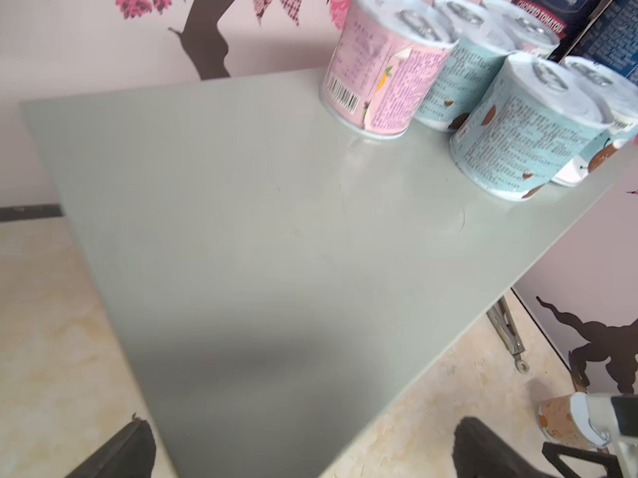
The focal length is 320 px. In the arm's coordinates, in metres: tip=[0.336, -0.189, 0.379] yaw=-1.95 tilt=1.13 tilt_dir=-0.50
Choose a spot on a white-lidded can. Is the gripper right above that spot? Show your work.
White-lidded can: pixel (471, 67)
Where the gripper would land: (285, 452)
Gap right in the picture ≈ 0.120 m
Gap up in the picture ≈ 0.218 m
Picture right, in the arm's axes = (cos(yaw), sin(yaw)) = (cos(-1.95), sin(-1.95)) = (-0.370, -0.929)
Picture up, in the arm's axes = (-sin(yaw), cos(yaw)) = (0.929, -0.370)
Move = gap right · picture right + gap up · picture up = 0.120 · (-0.370, -0.929) + 0.218 · (0.929, -0.370) = (0.158, -0.192) m
Goal = tip + move = (0.336, -0.189) + (0.158, -0.192) = (0.494, -0.381) m
Length of the move = √(0.158² + (-0.192)²) = 0.249 m
Lined up (within 0.02 m)? 0.249 ≥ 0.02, so no
